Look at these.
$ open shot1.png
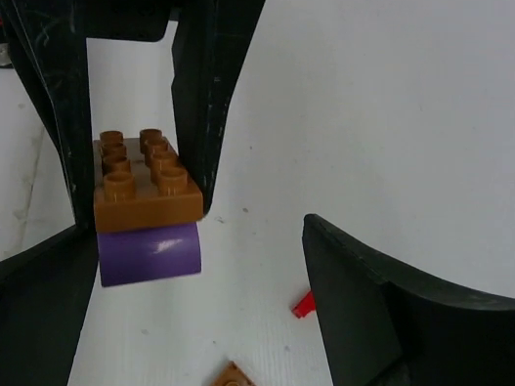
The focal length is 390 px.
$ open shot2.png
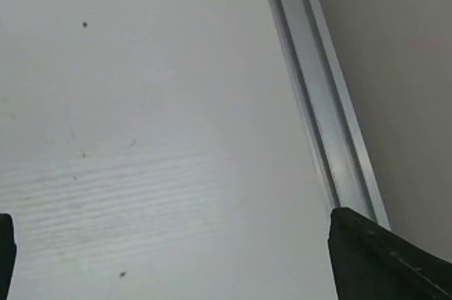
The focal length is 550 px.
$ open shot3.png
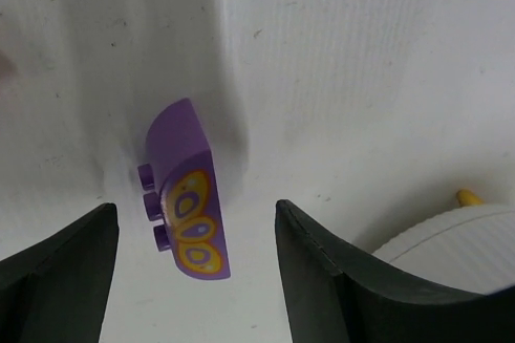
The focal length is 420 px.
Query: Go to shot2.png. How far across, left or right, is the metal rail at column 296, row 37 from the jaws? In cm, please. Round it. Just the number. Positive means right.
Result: +10
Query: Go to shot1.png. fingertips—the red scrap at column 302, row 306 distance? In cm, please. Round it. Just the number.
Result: 22
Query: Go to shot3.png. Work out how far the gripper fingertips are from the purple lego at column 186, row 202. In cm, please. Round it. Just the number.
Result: 2
